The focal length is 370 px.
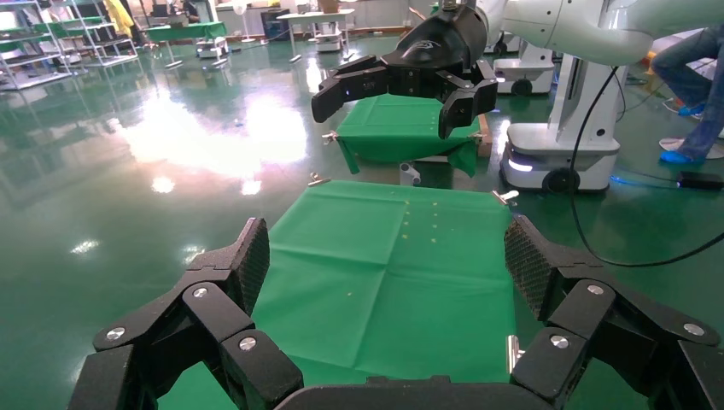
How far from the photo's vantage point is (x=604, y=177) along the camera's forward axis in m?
2.10

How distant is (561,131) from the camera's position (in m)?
2.03

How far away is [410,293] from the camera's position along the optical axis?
0.75 meters

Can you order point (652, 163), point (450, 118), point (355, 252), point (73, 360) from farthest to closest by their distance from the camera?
point (652, 163), point (73, 360), point (355, 252), point (450, 118)

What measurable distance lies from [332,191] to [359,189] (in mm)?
78

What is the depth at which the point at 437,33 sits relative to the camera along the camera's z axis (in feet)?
1.10

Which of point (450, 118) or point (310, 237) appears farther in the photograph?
point (310, 237)

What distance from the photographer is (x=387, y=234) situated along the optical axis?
91.4 cm

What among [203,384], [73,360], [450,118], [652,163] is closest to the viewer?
[450,118]

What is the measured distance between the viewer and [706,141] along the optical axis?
7.623 ft

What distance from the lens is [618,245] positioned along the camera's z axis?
1751mm

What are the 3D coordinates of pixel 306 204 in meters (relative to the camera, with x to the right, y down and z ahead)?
(-0.154, -0.014, 1.012)

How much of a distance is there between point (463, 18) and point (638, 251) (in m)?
1.84

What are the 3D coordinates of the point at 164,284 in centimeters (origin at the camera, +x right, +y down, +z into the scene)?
(-95.6, 35.9, 177.9)

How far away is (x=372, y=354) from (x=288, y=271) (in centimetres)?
26.8

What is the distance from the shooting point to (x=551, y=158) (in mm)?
2106

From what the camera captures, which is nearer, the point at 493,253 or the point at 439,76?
the point at 439,76

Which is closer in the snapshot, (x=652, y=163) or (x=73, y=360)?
(x=73, y=360)

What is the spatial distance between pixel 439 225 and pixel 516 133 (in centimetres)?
159.6

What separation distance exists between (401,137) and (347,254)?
31.60 inches

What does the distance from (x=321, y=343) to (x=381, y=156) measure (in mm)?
1043

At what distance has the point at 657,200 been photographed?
2.09 metres

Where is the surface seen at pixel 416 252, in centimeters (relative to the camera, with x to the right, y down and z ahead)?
(12.3, 9.9, 86.2)
